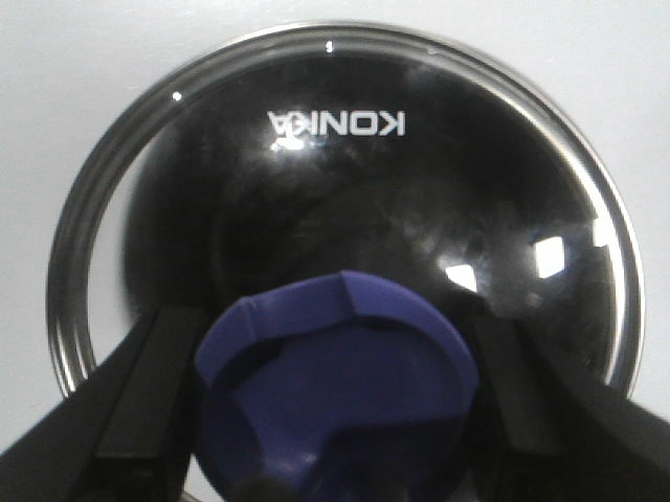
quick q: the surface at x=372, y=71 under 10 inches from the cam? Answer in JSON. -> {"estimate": true}
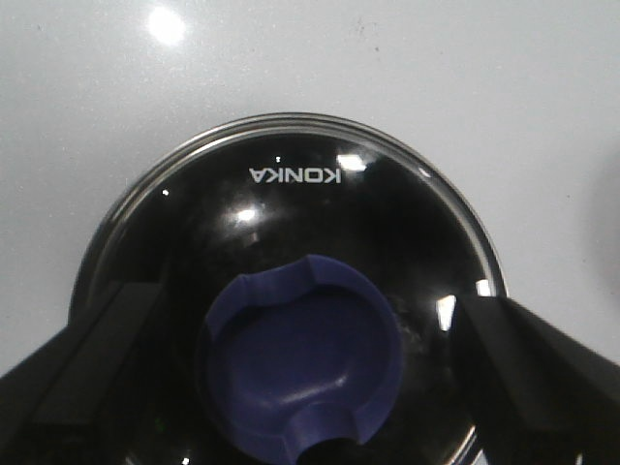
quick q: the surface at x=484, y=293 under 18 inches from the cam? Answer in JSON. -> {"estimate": true}
